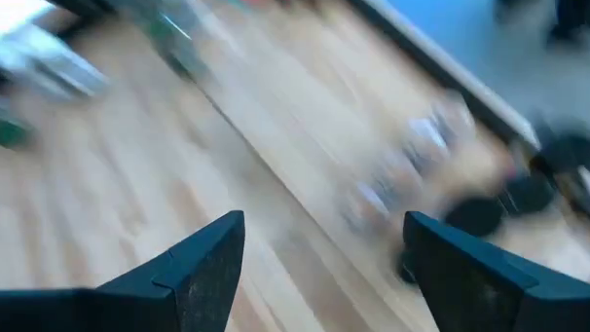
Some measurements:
Point column 375, row 237 and point column 158, row 164 differ in depth, and the closer of them is point column 375, row 237.
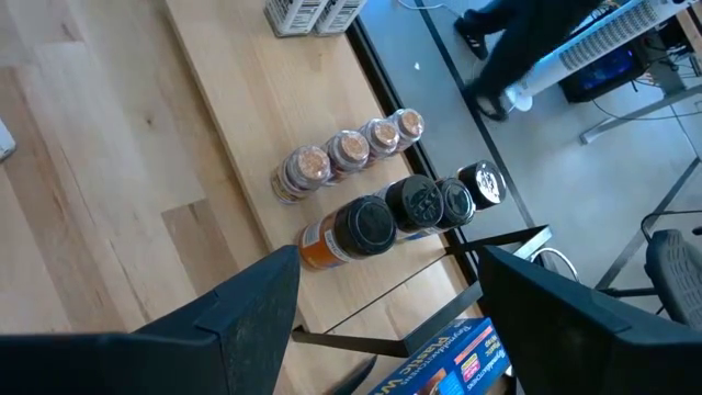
Point column 516, row 122 and point column 119, row 269 differ in depth, and the closer of them is point column 119, row 269.
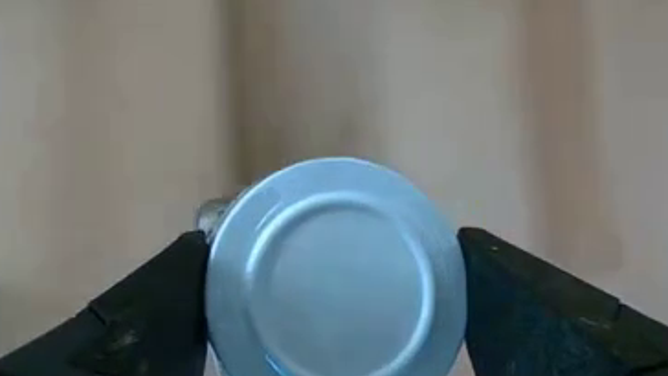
Point column 33, row 129 and point column 382, row 158 differ in depth, and the closer of them is point column 33, row 129.
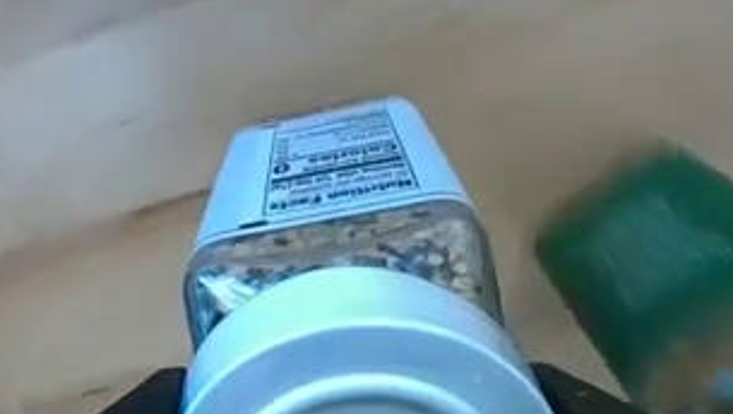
Point column 159, row 251 and point column 383, row 350 differ in depth, and the closer of them is point column 383, row 350.
